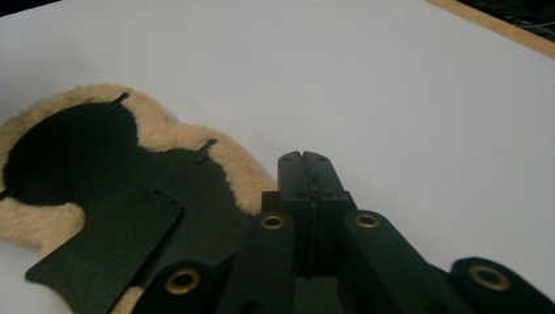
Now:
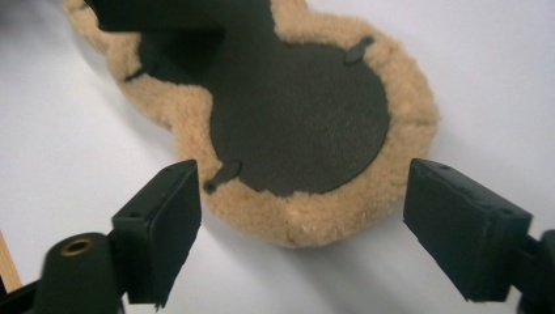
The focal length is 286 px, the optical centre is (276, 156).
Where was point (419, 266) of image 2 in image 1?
out of view
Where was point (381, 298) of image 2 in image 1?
out of view
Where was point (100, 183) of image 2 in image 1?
out of view
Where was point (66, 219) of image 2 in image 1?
out of view
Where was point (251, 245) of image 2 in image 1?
out of view
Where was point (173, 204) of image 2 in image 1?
on the gripper
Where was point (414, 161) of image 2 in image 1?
on the gripper
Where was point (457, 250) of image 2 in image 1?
on the gripper
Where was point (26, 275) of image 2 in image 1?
out of view
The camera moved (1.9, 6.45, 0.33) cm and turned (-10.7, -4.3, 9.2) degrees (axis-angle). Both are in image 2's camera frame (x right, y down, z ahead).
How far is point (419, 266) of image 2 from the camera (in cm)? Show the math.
In image 1: out of view, so can't triangulate
Estimated depth ≈ 13.5 cm
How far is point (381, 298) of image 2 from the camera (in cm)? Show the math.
In image 1: out of view, so can't triangulate
Estimated depth ≈ 13.2 cm
